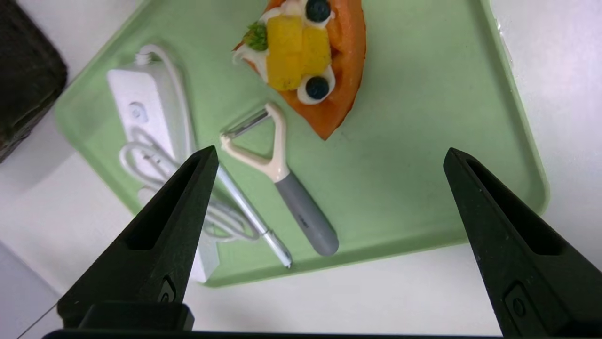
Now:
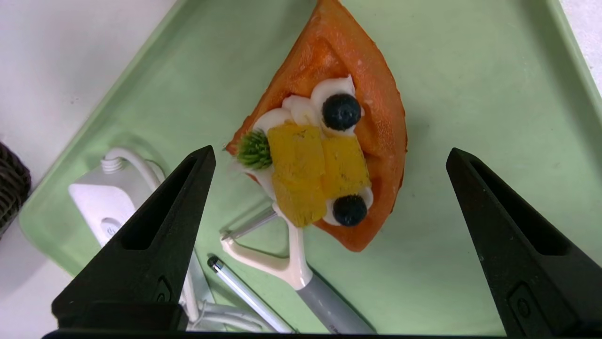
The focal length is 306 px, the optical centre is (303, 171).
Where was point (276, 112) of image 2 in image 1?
[275, 9]
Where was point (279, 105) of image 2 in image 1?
[278, 5]
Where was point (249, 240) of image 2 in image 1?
[243, 141]
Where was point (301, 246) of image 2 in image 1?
[283, 143]
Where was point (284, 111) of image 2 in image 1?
[281, 8]
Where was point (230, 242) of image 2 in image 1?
[228, 140]
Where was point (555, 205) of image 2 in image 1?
[470, 119]
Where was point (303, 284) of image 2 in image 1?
[280, 177]
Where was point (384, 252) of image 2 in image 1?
[346, 155]
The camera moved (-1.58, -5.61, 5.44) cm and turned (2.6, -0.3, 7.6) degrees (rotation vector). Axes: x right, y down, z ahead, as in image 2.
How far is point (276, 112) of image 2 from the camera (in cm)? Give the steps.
Same point in image 1: (275, 9)
Lens distortion: small
Without the rotation = (275, 9) rotated by (-2.6, 0.3, -7.6) degrees = (257, 31)
Shift in y = 31 - 112 = -81 px
Pixels from centre = 31 - 171 = -140 px
Depth = (focal length × move down - pixels from centre × move ahead) / shift = (306 × (-5.61) - (-140) × 5.44) / (-81) = (-1716.66 - (-761.6)) / (-81) = -955.06 / (-81) = 11.8 cm
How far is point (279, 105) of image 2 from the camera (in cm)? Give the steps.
Same point in image 1: (278, 5)
Lens distortion: small
Without the rotation = (278, 5) rotated by (-2.6, 0.3, -7.6) degrees = (260, 27)
Shift in y = 27 - 105 = -78 px
Pixels from centre = 27 - 171 = -144 px
Depth = (focal length × move down - pixels from centre × move ahead) / shift = (306 × (-5.61) - (-144) × 5.44) / (-78) = (-1716.66 - (-783.36)) / (-78) = -933.3 / (-78) = 12.0 cm
